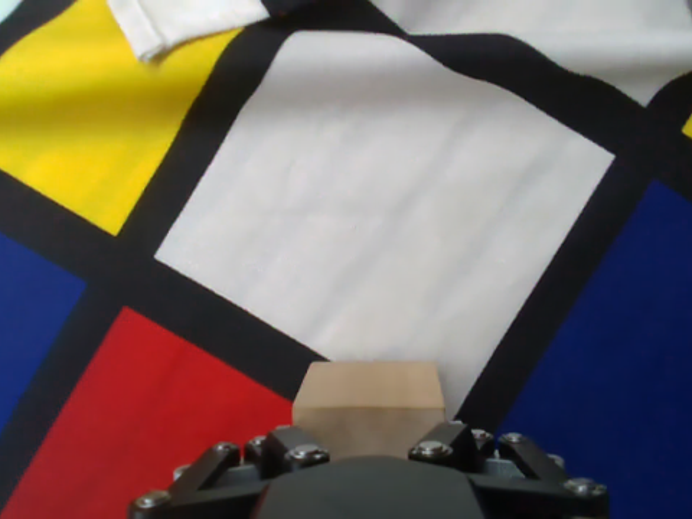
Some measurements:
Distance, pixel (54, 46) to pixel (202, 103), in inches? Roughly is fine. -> 3 in
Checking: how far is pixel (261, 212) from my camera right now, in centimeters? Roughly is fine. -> 32 cm
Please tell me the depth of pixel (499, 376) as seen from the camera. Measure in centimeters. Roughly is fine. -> 32 cm
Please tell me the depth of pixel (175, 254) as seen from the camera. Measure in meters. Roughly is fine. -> 0.32 m
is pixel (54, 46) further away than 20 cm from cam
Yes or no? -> Yes
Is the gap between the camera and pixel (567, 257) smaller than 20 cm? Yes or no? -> No
